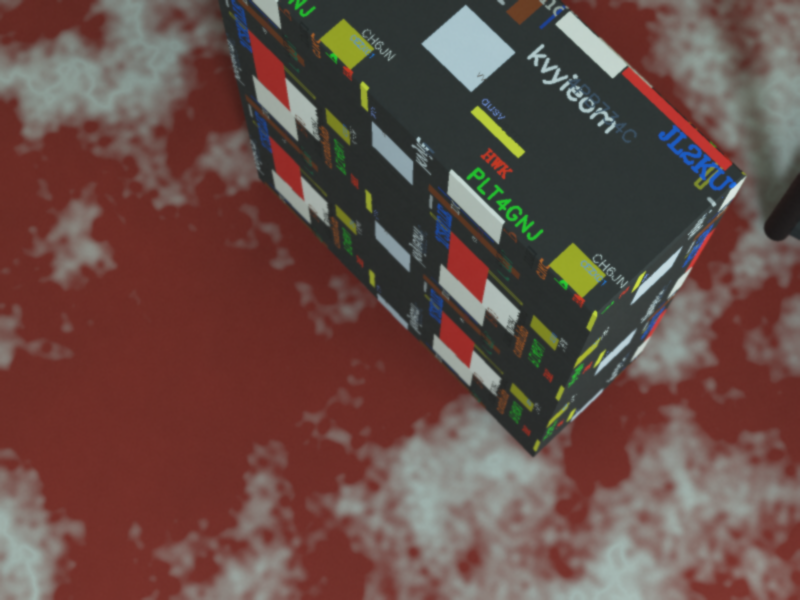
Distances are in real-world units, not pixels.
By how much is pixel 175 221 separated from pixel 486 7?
0.800ft

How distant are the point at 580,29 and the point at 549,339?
0.312 ft

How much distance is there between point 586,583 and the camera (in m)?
0.643

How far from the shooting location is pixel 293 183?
63.9 cm

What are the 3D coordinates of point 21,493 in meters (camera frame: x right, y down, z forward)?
(-0.148, 0.076, 0.651)

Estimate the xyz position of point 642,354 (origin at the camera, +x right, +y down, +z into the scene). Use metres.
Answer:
(0.097, 0.022, 0.667)

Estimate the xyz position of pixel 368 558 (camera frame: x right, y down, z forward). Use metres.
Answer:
(-0.012, 0.100, 0.645)

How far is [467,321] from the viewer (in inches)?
22.63

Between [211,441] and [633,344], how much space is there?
0.172 meters

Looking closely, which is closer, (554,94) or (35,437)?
(554,94)

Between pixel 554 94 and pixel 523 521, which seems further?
pixel 523 521

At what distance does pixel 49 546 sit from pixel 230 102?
19.6cm

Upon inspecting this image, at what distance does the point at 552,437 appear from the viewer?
650 mm

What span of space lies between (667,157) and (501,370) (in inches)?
5.78

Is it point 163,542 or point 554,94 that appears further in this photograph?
point 163,542

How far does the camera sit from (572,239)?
1.494ft

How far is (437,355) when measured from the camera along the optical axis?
65.9cm

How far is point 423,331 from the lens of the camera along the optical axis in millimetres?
646

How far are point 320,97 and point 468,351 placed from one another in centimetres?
13.4

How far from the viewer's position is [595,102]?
18.35 inches

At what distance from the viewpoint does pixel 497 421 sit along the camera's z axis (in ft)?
2.162
